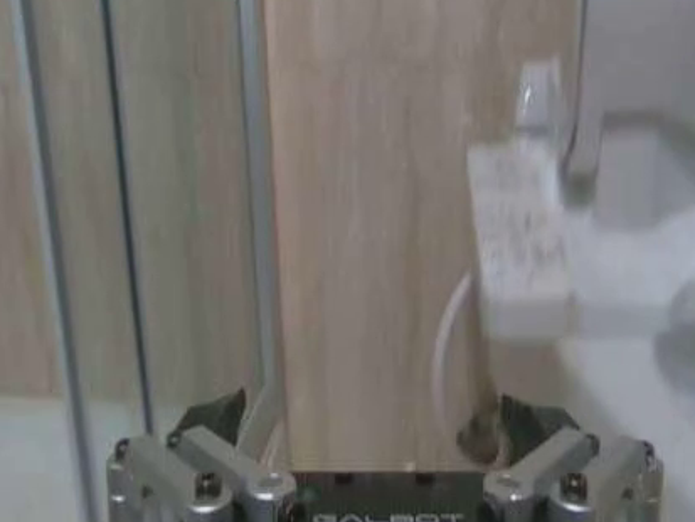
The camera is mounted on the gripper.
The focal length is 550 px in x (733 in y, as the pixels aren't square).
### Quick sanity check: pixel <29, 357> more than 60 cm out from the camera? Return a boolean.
True

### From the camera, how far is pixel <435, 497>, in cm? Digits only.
12.7

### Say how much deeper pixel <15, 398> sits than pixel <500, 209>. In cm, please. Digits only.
59.9

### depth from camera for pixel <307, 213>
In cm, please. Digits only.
87.5

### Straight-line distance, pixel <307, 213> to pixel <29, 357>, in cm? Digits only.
57.3

